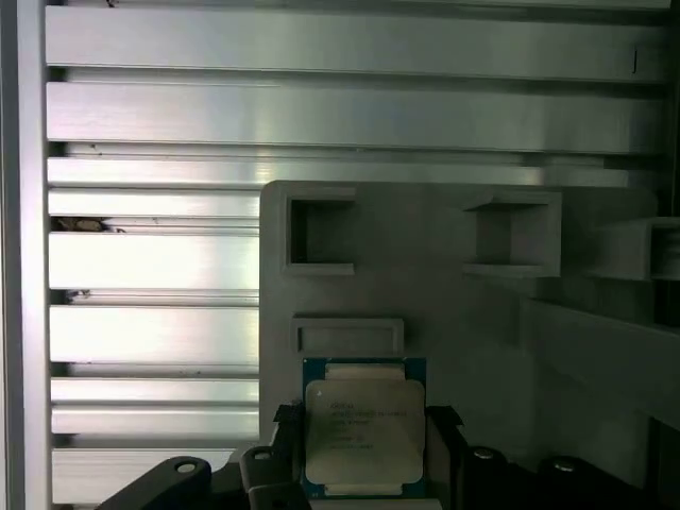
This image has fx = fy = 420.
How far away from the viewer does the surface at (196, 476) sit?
About 9.6 cm.
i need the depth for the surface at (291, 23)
Roughly 22.2 cm from the viewpoint.
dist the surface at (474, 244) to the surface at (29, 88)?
That's roughly 24.9 cm.
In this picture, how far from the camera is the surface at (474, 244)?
The depth is 22.4 cm.
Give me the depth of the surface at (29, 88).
Close to 21.9 cm.
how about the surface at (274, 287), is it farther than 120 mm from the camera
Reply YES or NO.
YES.
